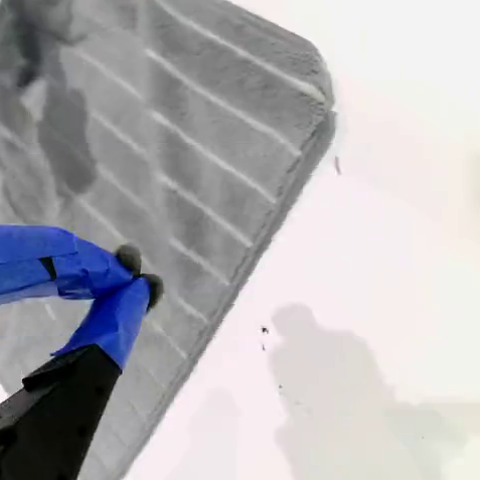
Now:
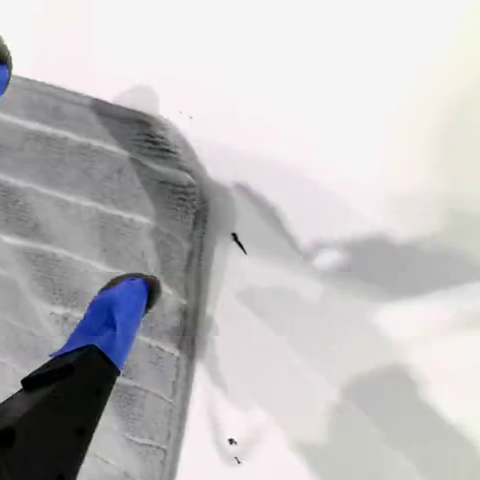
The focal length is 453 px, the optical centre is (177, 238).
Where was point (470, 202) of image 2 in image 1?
out of view
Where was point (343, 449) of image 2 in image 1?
[354, 370]
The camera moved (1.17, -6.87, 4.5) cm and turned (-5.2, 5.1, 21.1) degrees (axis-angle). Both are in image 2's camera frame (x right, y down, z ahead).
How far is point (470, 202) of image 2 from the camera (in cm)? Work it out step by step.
Same point in image 1: out of view, so can't triangulate
Depth: about 12.7 cm
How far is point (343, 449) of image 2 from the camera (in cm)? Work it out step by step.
Same point in image 1: (354, 370)
Lens distortion: small
Without the rotation = (354, 370) rotated by (5.2, -5.1, -21.1) degrees = (334, 262)
Shift in y = 262 - 449 = -187 px
Pixels from centre = 262 - 238 = 24 px
Depth = (focal length * move down - pixels from centre * move ahead) / shift = (453 * (-6.87) - 24 * 4.5) / (-187) = (-3112.11 - 108) / (-187) = -3220.11 / (-187) = 17.2 cm
